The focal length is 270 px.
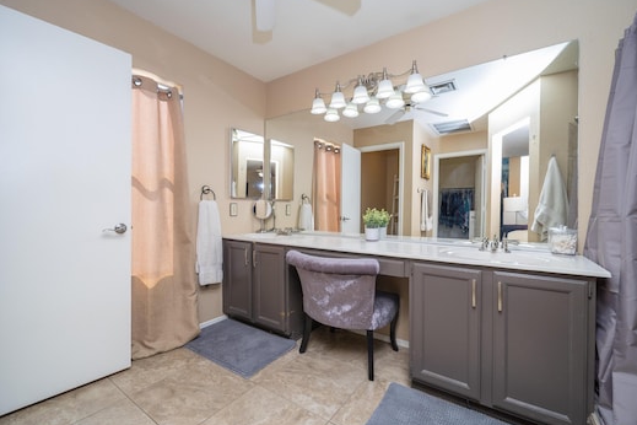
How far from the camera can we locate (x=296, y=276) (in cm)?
220

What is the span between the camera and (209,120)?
7.88 feet

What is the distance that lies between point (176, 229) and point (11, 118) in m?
1.09

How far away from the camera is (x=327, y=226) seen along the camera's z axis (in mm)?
2660

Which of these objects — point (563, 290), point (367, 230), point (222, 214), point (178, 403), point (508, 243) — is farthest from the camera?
point (222, 214)

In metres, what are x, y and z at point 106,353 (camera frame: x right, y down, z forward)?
(-1.35, 0.89, 1.66)

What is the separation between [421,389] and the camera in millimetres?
1606

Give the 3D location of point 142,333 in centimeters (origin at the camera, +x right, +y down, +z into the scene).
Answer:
(-129, 88, 193)

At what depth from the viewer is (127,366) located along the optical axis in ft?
5.72

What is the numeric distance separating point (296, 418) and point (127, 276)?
1364mm

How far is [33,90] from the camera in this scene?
1.38m

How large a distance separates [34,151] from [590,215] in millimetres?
3004

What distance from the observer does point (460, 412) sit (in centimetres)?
145

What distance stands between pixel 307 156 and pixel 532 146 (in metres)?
1.80

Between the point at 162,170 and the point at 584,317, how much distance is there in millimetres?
2625

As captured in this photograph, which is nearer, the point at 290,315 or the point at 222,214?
the point at 290,315

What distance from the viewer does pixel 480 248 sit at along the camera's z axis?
1812 mm

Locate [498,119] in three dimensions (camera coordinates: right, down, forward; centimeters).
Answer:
(122, -63, 184)

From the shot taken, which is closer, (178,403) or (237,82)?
(178,403)

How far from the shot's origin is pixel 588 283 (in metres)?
1.19

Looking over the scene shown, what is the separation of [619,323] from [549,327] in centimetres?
23

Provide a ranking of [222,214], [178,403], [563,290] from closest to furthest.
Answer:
[563,290], [178,403], [222,214]

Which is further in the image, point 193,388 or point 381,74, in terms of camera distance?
point 381,74
